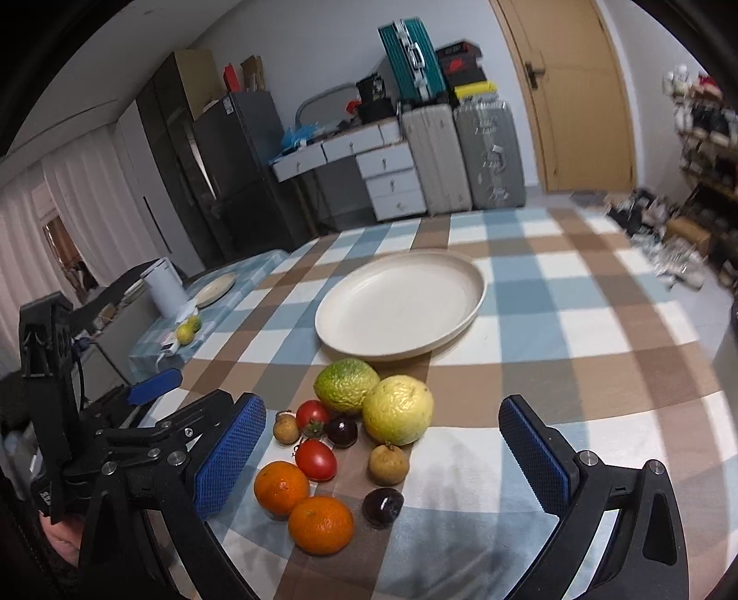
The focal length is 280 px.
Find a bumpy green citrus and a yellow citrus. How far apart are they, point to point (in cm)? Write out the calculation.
Bumpy green citrus: pixel (346, 386), depth ≈ 20.8 cm
Yellow citrus: pixel (398, 416), depth ≈ 17.5 cm
Offset across the image ≈ 3.9 cm
Depth offset = 20.8 - 17.5 = 3.3 cm
Total distance = √(offset across the image² + depth offset²) = √(3.9² + 3.3²) = 5.1 cm
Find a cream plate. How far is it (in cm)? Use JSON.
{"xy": [401, 305], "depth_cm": 33.6}
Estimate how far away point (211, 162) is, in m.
1.76
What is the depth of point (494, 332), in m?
0.26
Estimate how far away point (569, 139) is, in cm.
146.2
